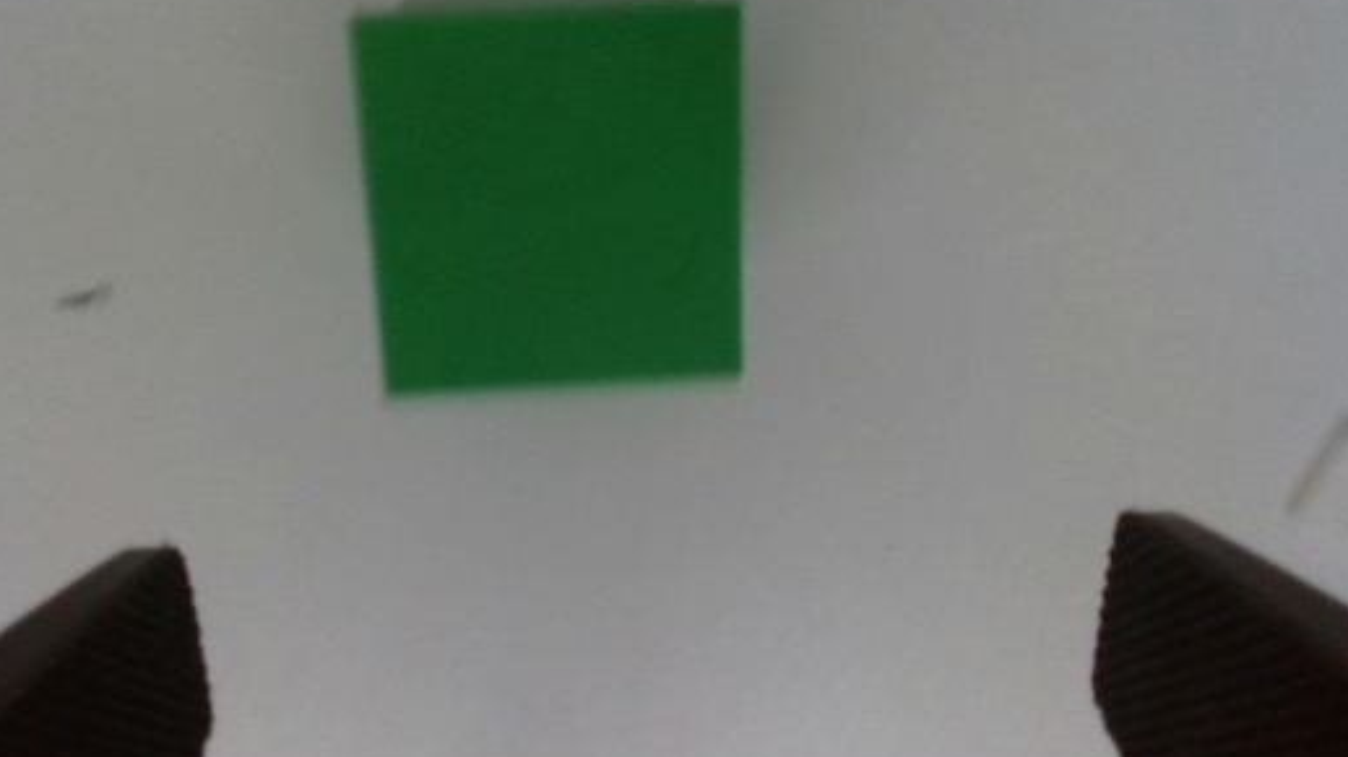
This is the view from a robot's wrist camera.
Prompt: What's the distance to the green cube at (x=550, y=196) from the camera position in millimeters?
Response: 155mm

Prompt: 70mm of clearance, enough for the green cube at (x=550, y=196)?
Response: Yes

